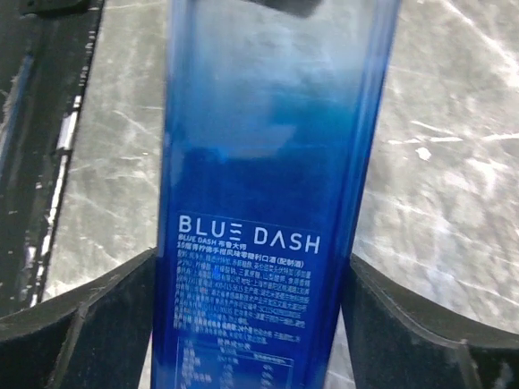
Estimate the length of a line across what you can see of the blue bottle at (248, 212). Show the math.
Physical span ≈ 6.0 cm
Endpoints: (160, 208), (356, 218)
Apparent span = √((356 − 160)² + (218 − 208)²) = 196 px
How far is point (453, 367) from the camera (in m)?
0.057
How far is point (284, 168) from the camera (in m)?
0.113
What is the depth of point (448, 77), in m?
0.246
